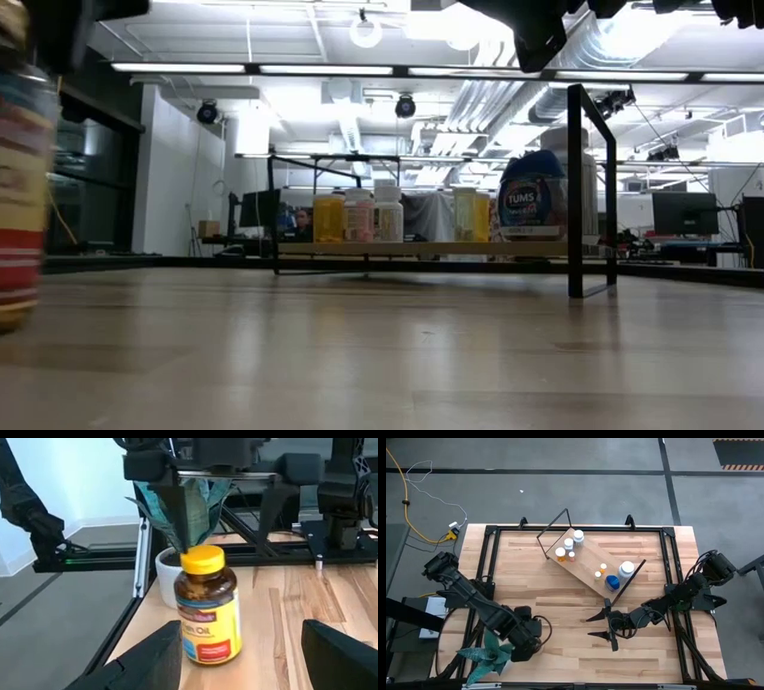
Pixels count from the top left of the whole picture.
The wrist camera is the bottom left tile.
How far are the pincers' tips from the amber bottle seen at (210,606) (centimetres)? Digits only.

21.2

